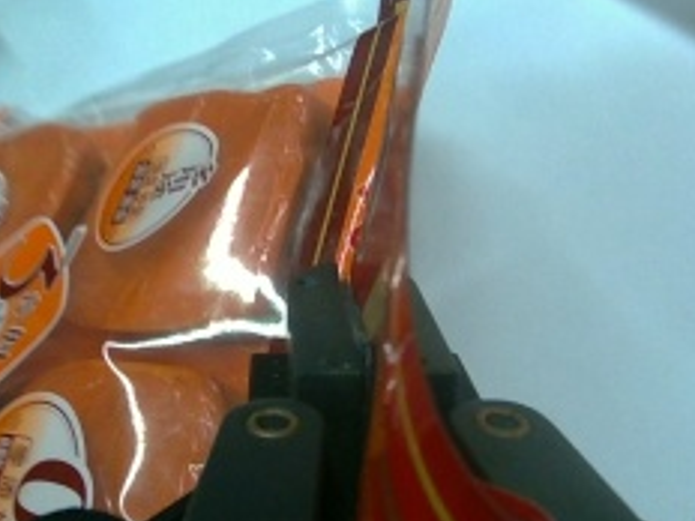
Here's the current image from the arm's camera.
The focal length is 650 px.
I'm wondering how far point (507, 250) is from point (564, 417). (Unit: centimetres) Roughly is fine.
Estimated: 4 centimetres.
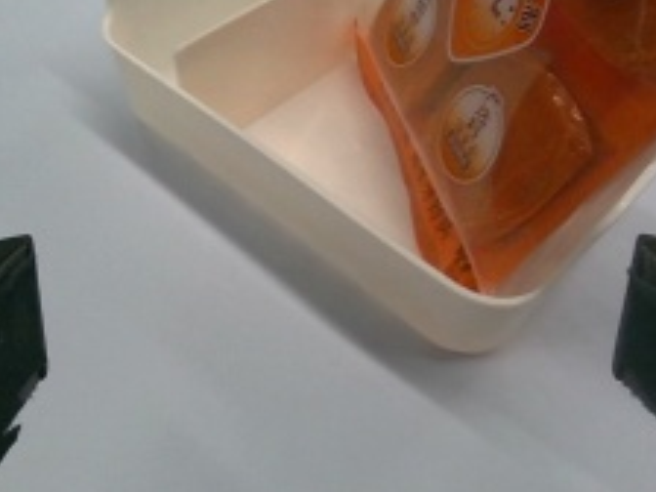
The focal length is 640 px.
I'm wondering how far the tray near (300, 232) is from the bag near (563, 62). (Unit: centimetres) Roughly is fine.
Estimated: 12 centimetres.
